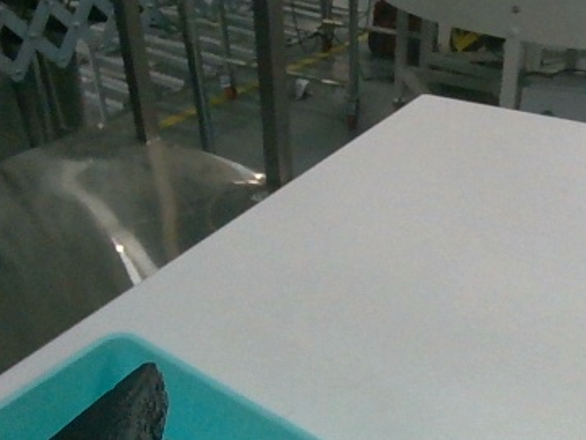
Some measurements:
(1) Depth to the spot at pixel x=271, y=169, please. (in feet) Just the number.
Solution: 4.3
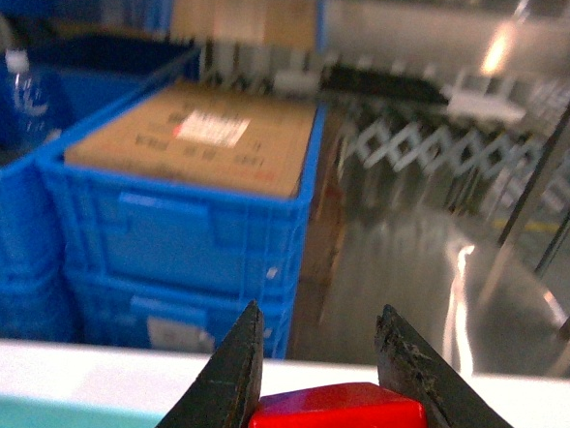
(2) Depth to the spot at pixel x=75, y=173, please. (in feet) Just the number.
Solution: 1.4
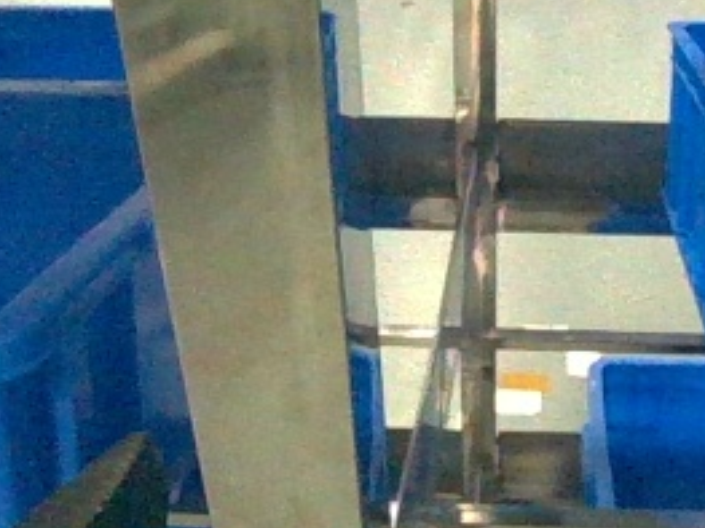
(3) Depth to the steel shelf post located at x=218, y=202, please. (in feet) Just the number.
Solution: 0.7
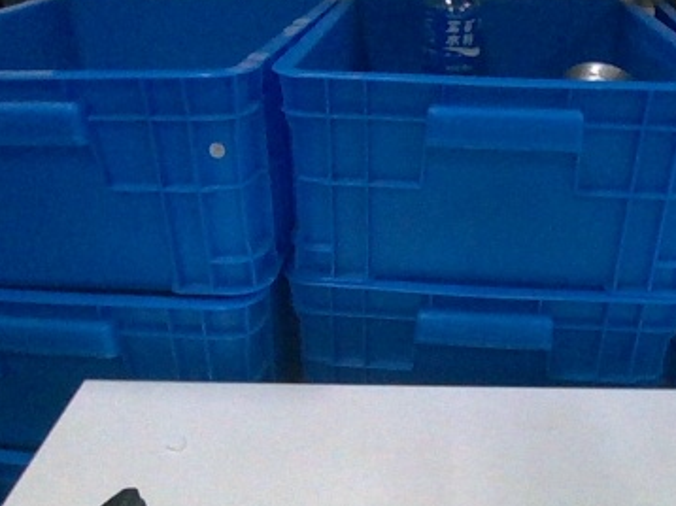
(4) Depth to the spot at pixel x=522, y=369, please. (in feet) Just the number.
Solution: 2.0
